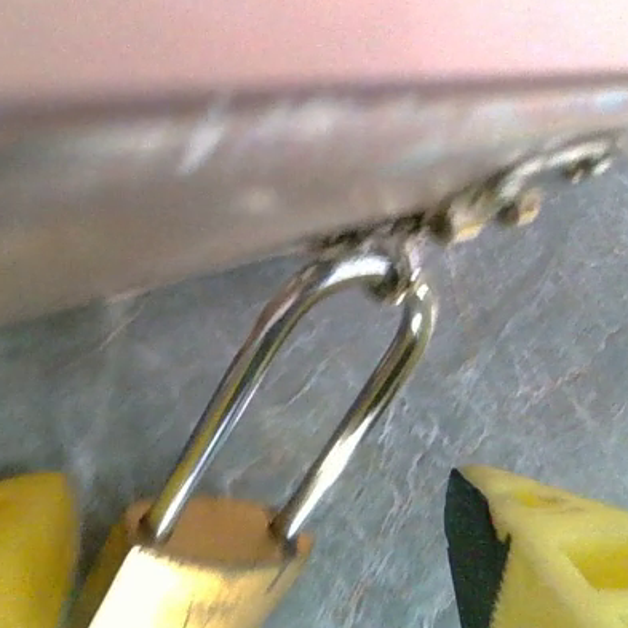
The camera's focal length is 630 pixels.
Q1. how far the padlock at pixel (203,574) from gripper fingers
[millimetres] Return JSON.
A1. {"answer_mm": 13}

